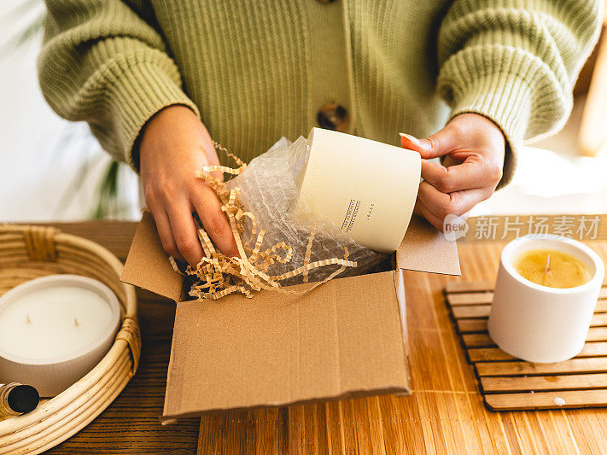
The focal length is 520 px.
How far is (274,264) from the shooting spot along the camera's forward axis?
546mm

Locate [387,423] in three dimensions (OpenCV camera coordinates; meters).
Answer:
(0.09, 0.21, 0.55)

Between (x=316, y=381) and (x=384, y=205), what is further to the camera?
(x=384, y=205)

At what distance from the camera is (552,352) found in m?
0.60

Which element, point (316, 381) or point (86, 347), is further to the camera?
point (86, 347)

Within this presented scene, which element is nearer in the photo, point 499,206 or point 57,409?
point 57,409

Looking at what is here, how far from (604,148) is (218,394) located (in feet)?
7.31

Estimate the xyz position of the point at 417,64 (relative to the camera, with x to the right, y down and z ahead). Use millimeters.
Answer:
(179, -257, 829)

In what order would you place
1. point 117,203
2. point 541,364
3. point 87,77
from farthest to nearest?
point 117,203
point 87,77
point 541,364

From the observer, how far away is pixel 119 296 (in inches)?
27.2

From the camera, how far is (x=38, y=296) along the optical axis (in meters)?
0.67

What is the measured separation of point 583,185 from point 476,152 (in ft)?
5.46

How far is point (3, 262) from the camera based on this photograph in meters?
0.77

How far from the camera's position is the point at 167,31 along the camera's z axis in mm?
750

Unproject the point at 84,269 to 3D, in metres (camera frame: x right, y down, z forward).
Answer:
(-0.32, 0.06, 0.75)

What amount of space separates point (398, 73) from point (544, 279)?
382mm

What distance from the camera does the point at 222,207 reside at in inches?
21.6

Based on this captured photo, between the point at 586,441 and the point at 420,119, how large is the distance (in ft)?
1.68

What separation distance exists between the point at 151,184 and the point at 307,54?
0.31 m

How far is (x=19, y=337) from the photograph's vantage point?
1.99 feet

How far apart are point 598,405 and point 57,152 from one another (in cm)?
157

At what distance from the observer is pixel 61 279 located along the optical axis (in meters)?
0.68

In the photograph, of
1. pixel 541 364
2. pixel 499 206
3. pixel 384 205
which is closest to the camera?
pixel 384 205
